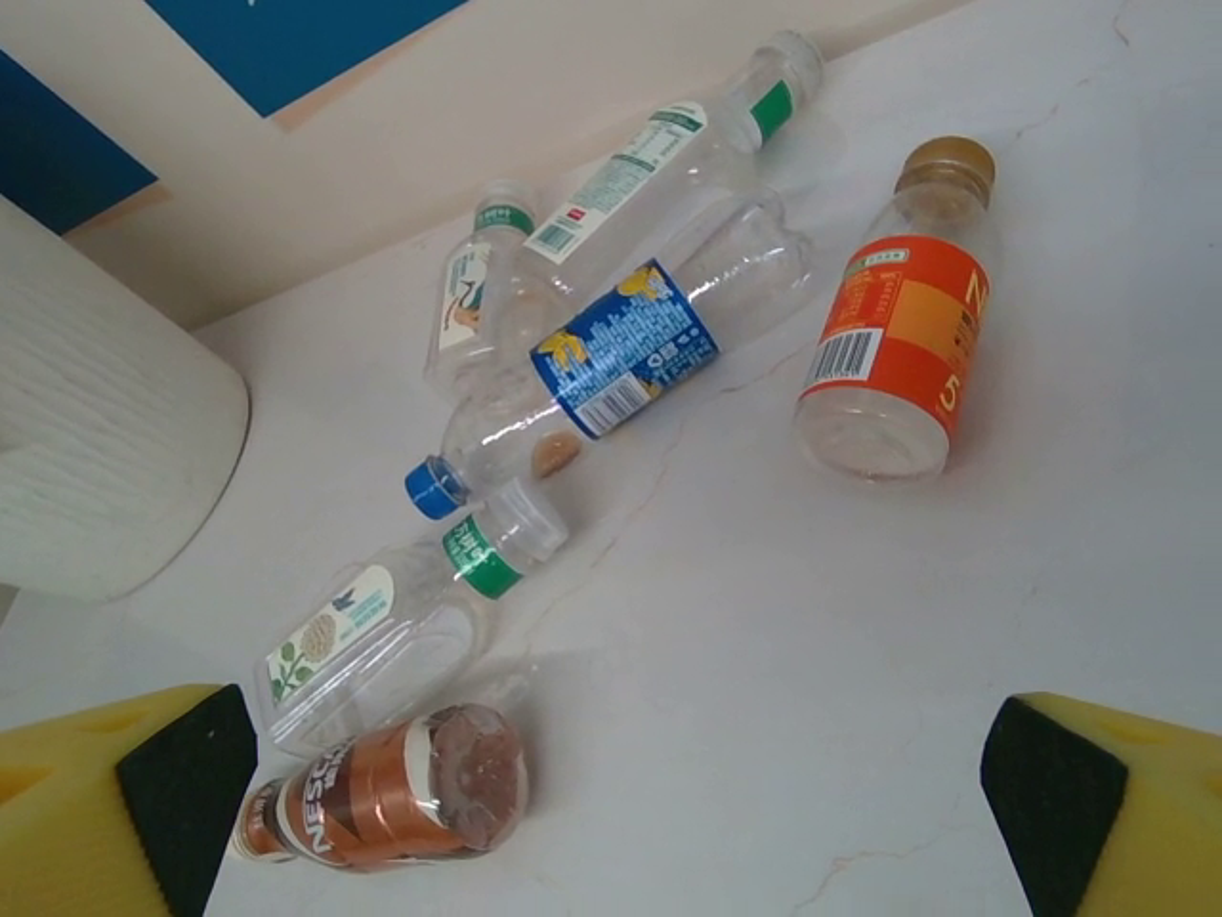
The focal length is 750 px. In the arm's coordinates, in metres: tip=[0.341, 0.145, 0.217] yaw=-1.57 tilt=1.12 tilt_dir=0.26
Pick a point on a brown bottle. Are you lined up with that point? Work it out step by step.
Brown bottle: pixel (430, 788)
Spot straight below the gripper: (909, 868)
Gap right in the picture ≈ -0.151 m
Gap up in the picture ≈ 0.026 m
Picture right, in the arm's axes = (cos(yaw), sin(yaw)) = (cos(-1.57), sin(-1.57)) = (0.001, -1.000)
Picture up, in the arm's axes = (-sin(yaw), cos(yaw)) = (1.000, 0.001)
Move = gap right × picture right + gap up × picture up = -0.151 × (0.001, -1.000) + 0.026 × (1.000, 0.001) = (0.026, 0.151) m
Goal = tip + move = (0.341, 0.145) + (0.026, 0.151) = (0.367, 0.296) m
Length of the move = √(0.026² + 0.151²) = 0.153 m
Lined up (within 0.02 m)? 0.153 ≥ 0.02, so no
